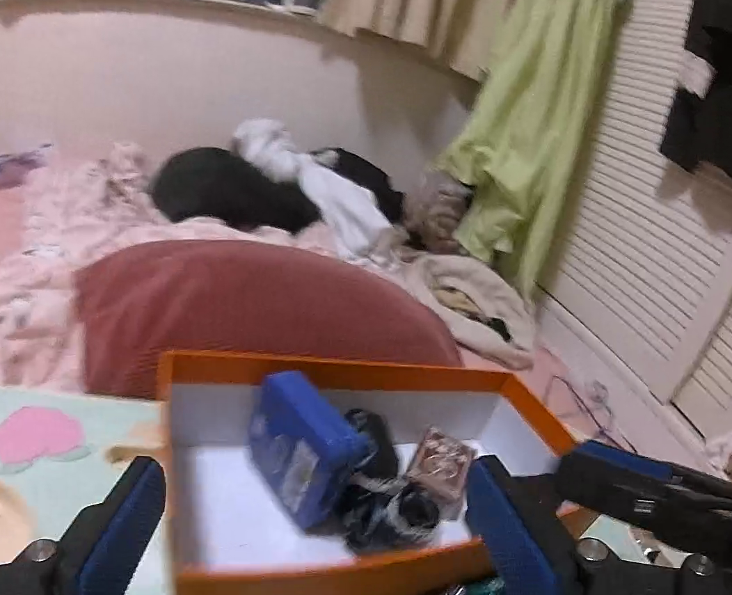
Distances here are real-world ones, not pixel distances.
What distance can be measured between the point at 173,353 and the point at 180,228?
0.596m

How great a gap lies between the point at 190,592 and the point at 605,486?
140 millimetres

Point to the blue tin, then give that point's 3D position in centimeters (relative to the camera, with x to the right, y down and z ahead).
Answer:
(300, 453), at (-3.1, 7.5, 19.5)

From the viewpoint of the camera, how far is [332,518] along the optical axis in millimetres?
213

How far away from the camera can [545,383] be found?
0.823m

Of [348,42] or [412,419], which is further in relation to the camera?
[348,42]

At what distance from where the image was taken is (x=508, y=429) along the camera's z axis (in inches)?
11.50

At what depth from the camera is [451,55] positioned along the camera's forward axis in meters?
1.193

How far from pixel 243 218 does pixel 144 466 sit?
0.852m

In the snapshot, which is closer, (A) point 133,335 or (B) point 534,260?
(A) point 133,335

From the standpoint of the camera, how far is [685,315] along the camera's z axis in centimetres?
68.7

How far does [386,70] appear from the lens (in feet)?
3.960

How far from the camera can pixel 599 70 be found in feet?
2.612

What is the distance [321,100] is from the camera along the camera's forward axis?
3.912 feet

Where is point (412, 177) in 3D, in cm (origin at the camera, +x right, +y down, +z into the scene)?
(16.4, -40.8, 141.1)

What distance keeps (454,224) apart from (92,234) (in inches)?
35.57

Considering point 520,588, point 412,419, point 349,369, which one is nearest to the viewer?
point 520,588

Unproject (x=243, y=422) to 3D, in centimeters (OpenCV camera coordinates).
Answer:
(-6.9, 7.1, 22.9)
